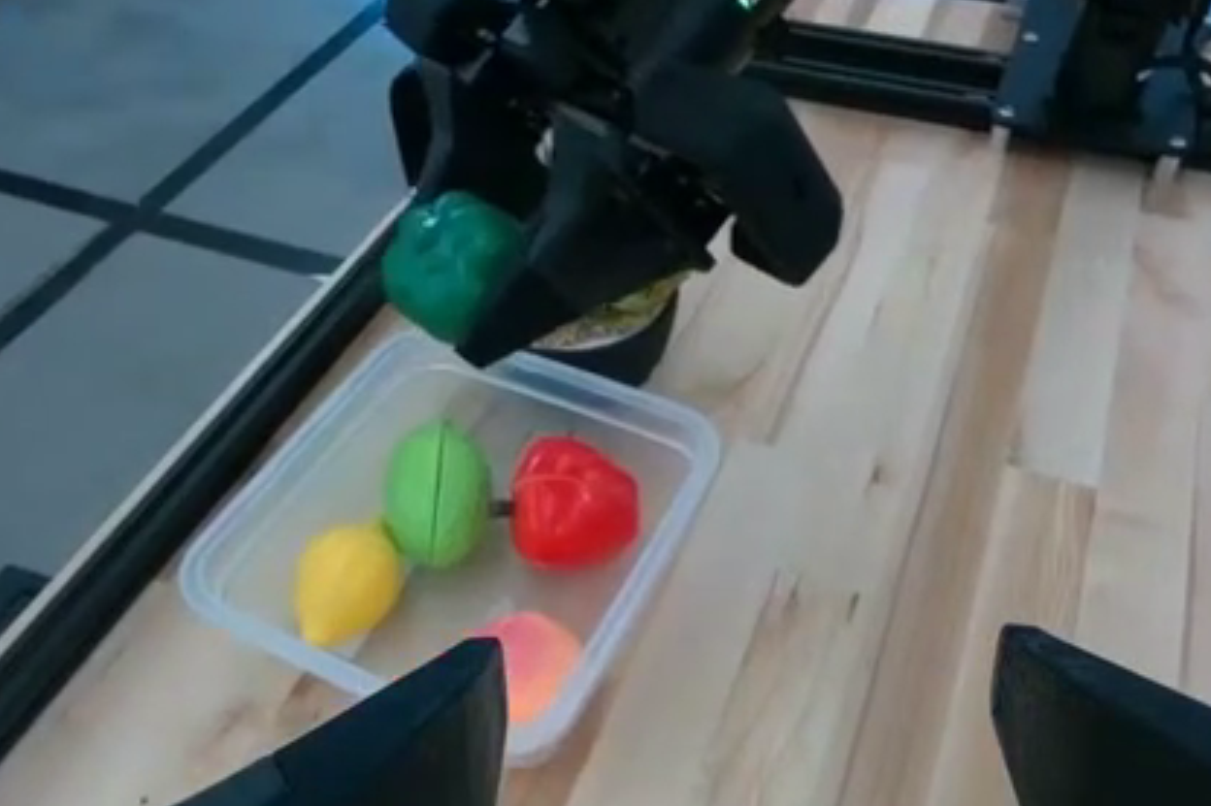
Give me the direct distance from the red fruit near (574, 490) to the lemon near (347, 583). No need to be exact. Around 4 inches
Could you tell me whether the lemon near (347, 583) would fit into a gap 0.8 inches wide? (yes/no) No
The lemon near (347, 583) or the green pepper near (452, 251), farther from camera? The lemon
Would the red fruit near (574, 490) go between two walls 1.4 inches apart? (yes/no) No
Need depth of the red fruit near (574, 490) from the camera. No need to be exact. Around 16 inches
